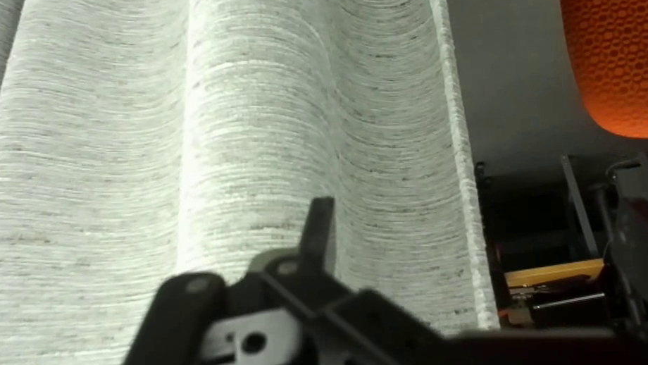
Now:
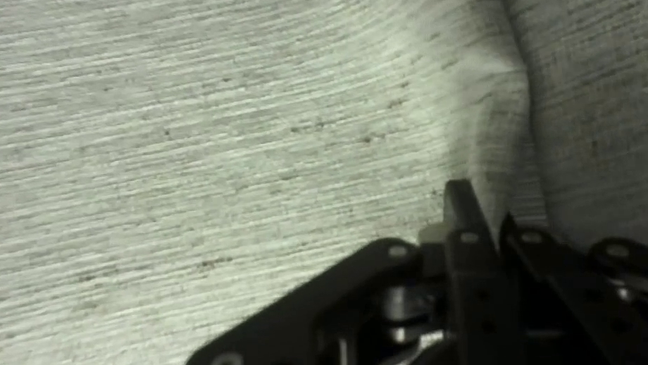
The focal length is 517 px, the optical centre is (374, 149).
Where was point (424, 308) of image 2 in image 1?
on the gripper
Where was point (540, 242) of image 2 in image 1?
on the gripper
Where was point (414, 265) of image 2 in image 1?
on the gripper
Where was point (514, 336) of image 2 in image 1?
on the gripper
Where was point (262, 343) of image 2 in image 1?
on the gripper
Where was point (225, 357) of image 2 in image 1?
on the gripper
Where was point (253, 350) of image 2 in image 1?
on the gripper
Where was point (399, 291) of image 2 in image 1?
on the gripper
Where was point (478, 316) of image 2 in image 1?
on the gripper
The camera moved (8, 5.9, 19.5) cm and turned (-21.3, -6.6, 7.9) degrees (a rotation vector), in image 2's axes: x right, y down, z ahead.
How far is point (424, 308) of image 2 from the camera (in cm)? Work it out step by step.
Match in image 1: it moves with the camera, so can't triangulate
Estimated depth: about 12.4 cm
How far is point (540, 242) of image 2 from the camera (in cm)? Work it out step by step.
Match in image 1: it moves with the camera, so can't triangulate
Estimated depth: about 12.4 cm
